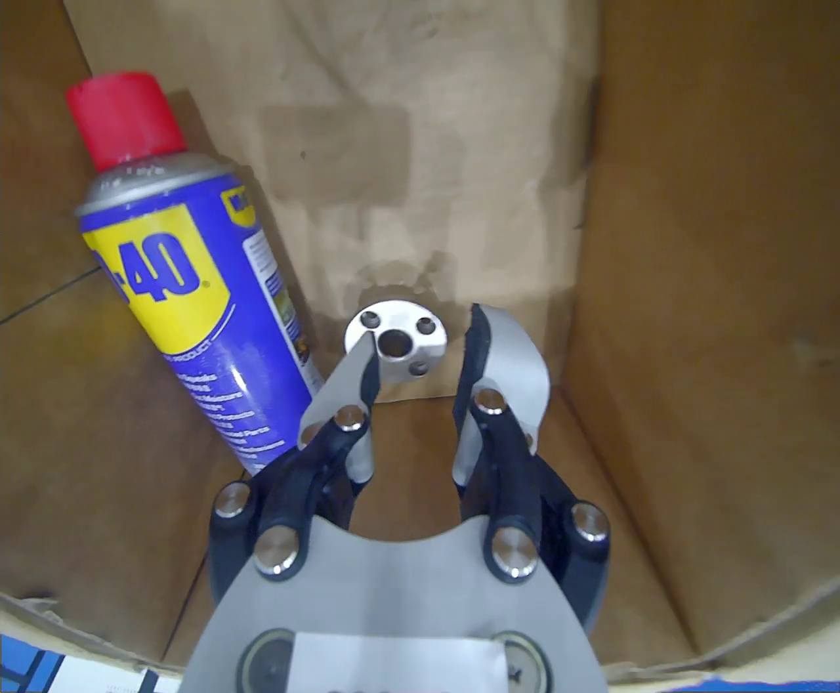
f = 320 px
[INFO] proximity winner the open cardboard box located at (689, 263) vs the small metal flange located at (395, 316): open cardboard box
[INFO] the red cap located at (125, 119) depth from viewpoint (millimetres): 100
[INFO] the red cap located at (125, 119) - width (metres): 0.031
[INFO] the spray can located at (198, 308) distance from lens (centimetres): 12.2
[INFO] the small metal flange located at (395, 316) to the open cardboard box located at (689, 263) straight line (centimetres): 12.6
